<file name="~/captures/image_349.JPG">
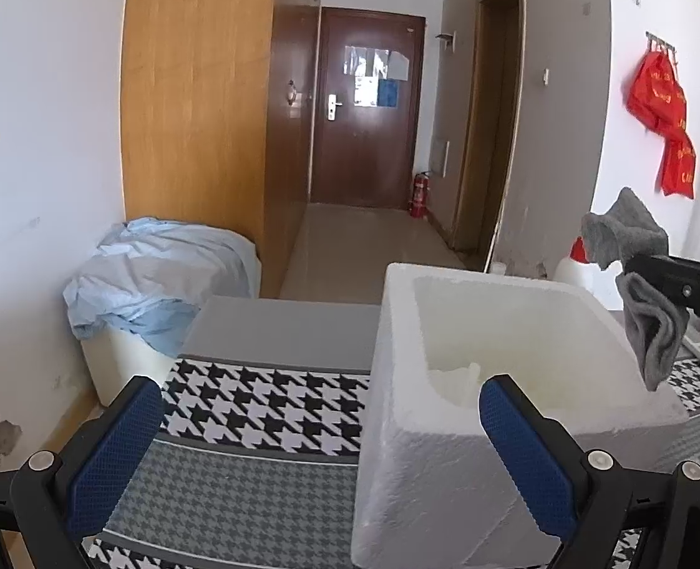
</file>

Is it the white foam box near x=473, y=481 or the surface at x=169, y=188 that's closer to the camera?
I'd say the white foam box near x=473, y=481.
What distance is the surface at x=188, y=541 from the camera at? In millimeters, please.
It's roughly 216 millimeters from the lens.
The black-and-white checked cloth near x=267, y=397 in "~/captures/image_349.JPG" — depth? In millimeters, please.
Maybe 375 millimeters.
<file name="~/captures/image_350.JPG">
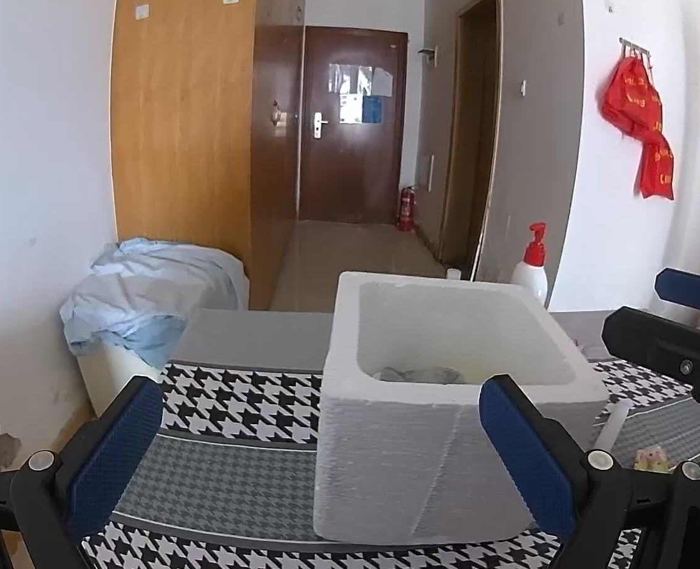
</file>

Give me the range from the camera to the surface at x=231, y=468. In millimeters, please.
That's 315 millimeters.
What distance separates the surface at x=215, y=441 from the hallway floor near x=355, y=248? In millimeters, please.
Somewhere around 2971 millimeters.
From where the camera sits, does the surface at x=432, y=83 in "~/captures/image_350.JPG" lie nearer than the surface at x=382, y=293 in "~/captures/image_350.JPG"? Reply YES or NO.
NO
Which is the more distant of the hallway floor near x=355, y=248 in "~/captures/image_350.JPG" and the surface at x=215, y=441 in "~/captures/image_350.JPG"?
The hallway floor near x=355, y=248 in "~/captures/image_350.JPG", it's more distant.
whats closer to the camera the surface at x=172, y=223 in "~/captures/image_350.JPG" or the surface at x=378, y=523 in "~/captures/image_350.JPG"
The surface at x=378, y=523 in "~/captures/image_350.JPG", it seems.
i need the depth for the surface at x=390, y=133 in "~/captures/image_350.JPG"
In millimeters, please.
The camera is 3675 millimeters from the surface at x=390, y=133 in "~/captures/image_350.JPG".
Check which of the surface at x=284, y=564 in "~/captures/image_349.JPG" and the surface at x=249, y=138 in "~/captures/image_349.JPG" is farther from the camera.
The surface at x=249, y=138 in "~/captures/image_349.JPG", I'd say.
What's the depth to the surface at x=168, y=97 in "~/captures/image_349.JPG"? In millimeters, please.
Estimated at 1154 millimeters.
